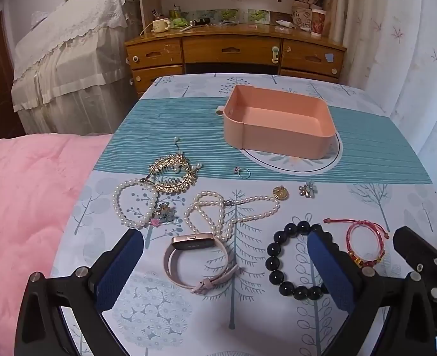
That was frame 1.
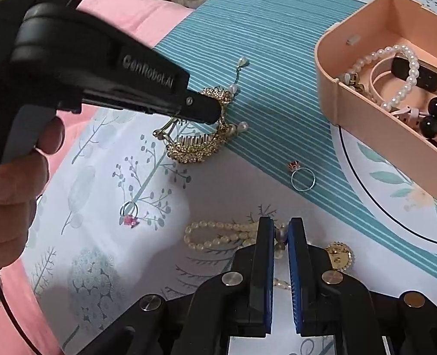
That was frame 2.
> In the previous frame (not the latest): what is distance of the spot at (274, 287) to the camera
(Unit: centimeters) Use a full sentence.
The camera sees the spot at (274, 287) at a depth of 17.0 cm.
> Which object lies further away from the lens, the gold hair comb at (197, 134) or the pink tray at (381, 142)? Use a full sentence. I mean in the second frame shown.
Of the gold hair comb at (197, 134) and the pink tray at (381, 142), the one sitting further away is the gold hair comb.
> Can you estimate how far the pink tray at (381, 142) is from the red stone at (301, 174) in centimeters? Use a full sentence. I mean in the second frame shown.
The pink tray at (381, 142) lies at a distance from the red stone at (301, 174) of about 5.9 cm.
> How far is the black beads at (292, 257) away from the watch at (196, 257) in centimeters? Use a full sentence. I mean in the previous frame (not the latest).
Between the black beads at (292, 257) and the watch at (196, 257), the distance is 10.3 cm.
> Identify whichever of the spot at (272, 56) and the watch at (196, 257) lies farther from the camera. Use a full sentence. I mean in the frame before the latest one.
Ranking the spot at (272, 56) and the watch at (196, 257) by depth, the farther comes out as the spot at (272, 56).
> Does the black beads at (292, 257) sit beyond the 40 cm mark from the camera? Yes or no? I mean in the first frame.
no
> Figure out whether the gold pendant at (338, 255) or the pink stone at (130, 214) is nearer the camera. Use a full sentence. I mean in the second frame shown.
Between the gold pendant at (338, 255) and the pink stone at (130, 214), the nearer to the camera turns out to be the gold pendant.
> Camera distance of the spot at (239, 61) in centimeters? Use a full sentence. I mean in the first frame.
The picture puts the spot at (239, 61) at a depth of 86.2 cm.
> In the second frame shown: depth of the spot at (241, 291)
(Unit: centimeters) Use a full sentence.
The camera is separated from the spot at (241, 291) by 8.0 cm.
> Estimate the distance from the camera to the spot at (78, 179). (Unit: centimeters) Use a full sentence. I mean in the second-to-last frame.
Looking through the camera, the spot at (78, 179) is about 44.3 cm away.
